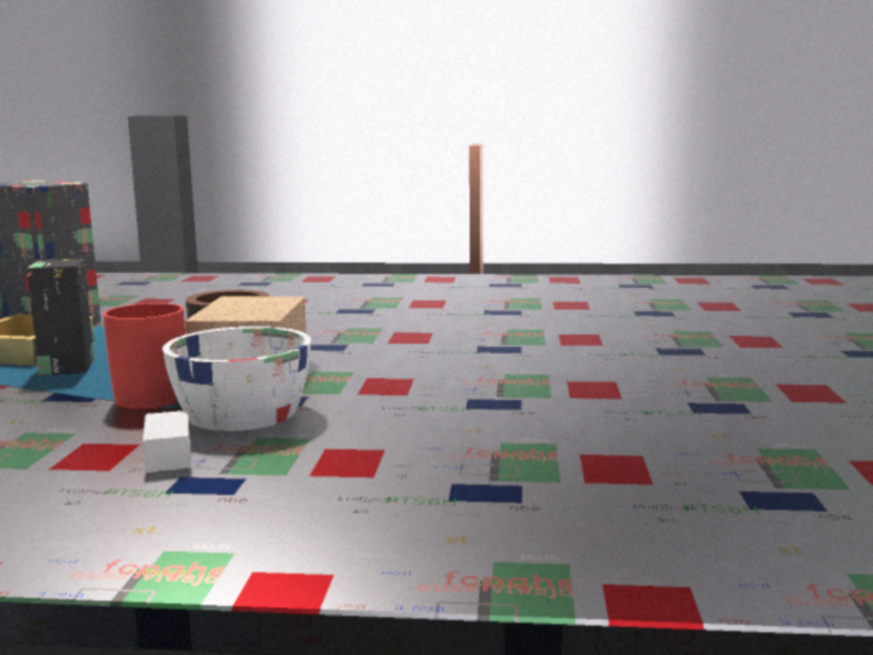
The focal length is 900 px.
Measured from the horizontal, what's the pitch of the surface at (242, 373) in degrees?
around 83 deg
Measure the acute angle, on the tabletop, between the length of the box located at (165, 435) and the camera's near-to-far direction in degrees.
around 15 deg
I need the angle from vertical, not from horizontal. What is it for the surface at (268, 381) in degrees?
around 11 deg
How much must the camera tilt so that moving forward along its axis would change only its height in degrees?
around 77 deg
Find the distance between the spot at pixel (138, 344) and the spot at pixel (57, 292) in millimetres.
around 173 millimeters
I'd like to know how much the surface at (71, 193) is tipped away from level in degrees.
around 90 deg
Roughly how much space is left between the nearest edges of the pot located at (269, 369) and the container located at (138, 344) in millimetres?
around 7 millimeters
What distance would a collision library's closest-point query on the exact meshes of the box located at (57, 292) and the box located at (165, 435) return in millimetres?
around 254 millimeters
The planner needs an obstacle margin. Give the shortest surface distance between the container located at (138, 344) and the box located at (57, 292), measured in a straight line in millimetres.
around 97 millimeters
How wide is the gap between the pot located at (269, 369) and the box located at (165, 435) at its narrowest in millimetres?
around 19 millimeters
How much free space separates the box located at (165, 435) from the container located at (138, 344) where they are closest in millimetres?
around 96 millimeters
